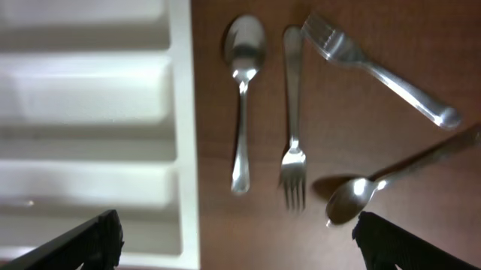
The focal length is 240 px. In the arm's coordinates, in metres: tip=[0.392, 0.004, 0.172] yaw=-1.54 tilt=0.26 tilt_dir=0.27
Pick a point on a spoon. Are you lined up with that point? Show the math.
Spoon: pixel (244, 45)
Where the gripper would land: (249, 137)
Error right in the picture ~ -0.006 m
Error up in the picture ~ 0.098 m
Picture right, in the arm's axes = (cos(yaw), sin(yaw)) = (cos(-1.54), sin(-1.54)) = (0.031, -1.000)
Picture up, in the arm's axes = (-sin(yaw), cos(yaw)) = (1.000, 0.031)
Move = error right * picture right + error up * picture up = -0.006 * (0.031, -1.000) + 0.098 * (1.000, 0.031) = (0.098, 0.009) m
Goal = tip + move = (0.392, 0.004) + (0.098, 0.009) = (0.490, 0.013) m
Length of the move = sqrt(0.098**2 + 0.009**2) = 0.098 m
Lined up (within 0.02 m)? 0.098 >= 0.02, so no
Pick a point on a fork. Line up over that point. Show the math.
Fork: pixel (341, 52)
Where the gripper would land: (249, 137)
Error right in the picture ~ 0.094 m
Error up in the picture ~ 0.091 m
Picture right, in the arm's axes = (cos(yaw), sin(yaw)) = (cos(-1.54), sin(-1.54)) = (0.031, -1.000)
Picture up, in the arm's axes = (-sin(yaw), cos(yaw)) = (1.000, 0.031)
Move = error right * picture right + error up * picture up = 0.094 * (0.031, -1.000) + 0.091 * (1.000, 0.031) = (0.094, -0.091) m
Goal = tip + move = (0.392, 0.004) + (0.094, -0.091) = (0.486, -0.087) m
Length of the move = sqrt(0.094**2 + (-0.091)**2) = 0.131 m
Lined up to begin with (within 0.02 m)? 0.131 >= 0.02, so no
